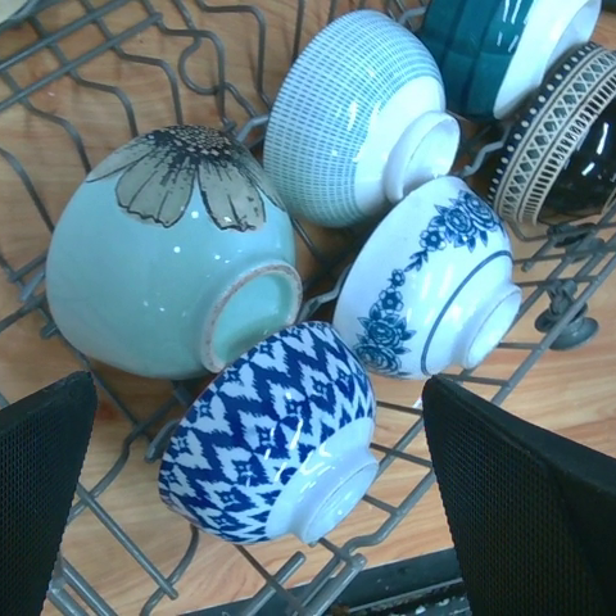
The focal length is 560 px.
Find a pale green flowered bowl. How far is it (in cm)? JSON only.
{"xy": [173, 281], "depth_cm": 20.6}
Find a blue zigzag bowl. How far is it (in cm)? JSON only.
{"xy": [268, 465], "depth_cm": 21.7}
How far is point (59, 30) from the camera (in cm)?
28.4
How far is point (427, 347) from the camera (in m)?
0.269
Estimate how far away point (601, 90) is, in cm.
29.6
